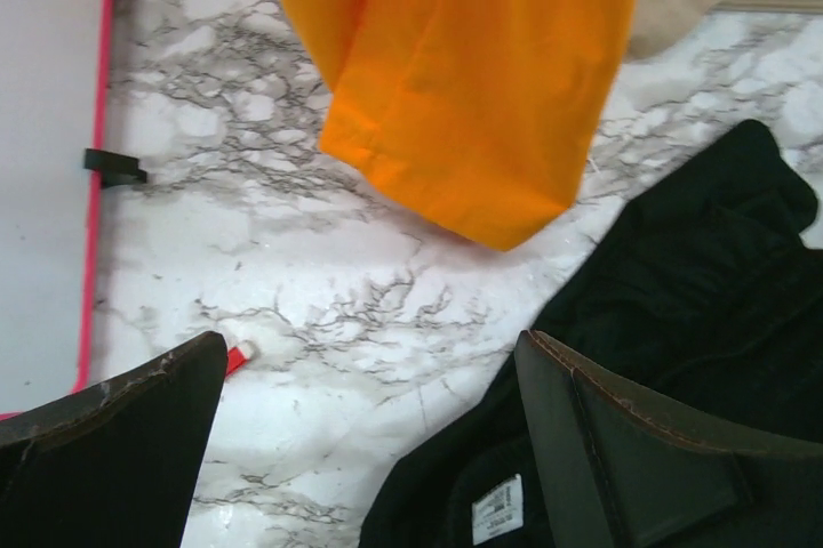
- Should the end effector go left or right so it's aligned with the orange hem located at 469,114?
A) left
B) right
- B
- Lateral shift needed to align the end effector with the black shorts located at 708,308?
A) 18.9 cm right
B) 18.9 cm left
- A
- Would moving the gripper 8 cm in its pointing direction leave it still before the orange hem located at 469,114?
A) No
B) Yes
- B
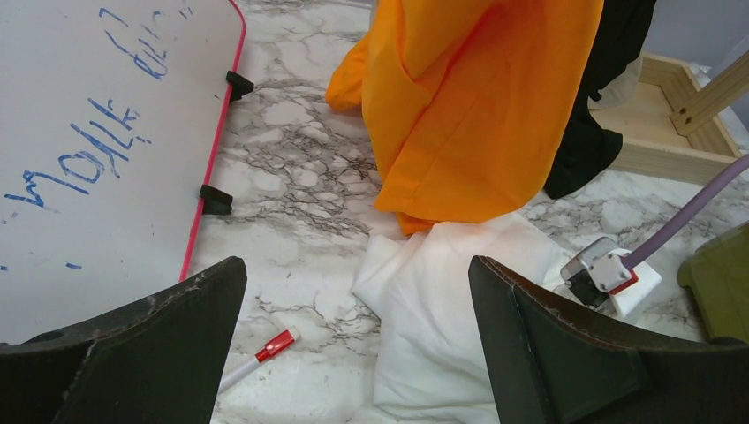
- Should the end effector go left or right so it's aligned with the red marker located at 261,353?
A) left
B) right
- A
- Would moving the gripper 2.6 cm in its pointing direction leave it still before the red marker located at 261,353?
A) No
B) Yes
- B
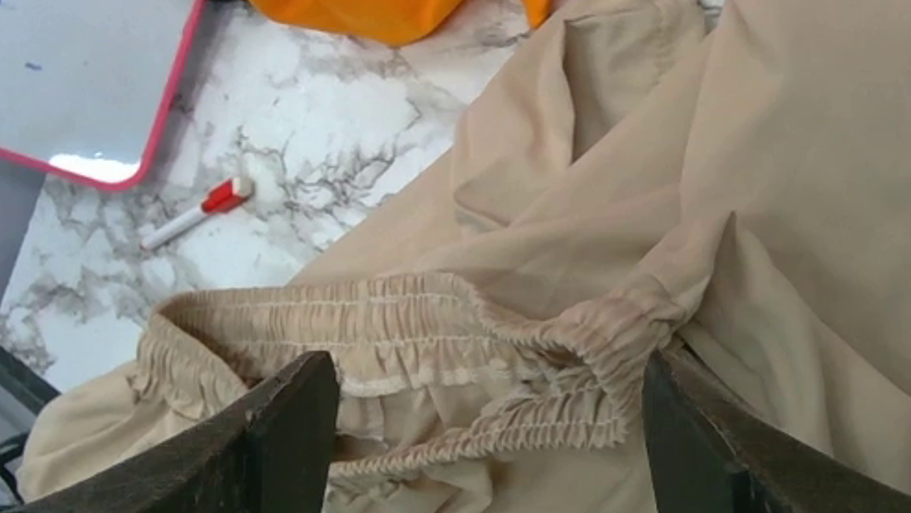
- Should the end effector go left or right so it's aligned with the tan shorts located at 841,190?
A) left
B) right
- B
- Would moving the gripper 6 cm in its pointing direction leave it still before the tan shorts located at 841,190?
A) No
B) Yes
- B
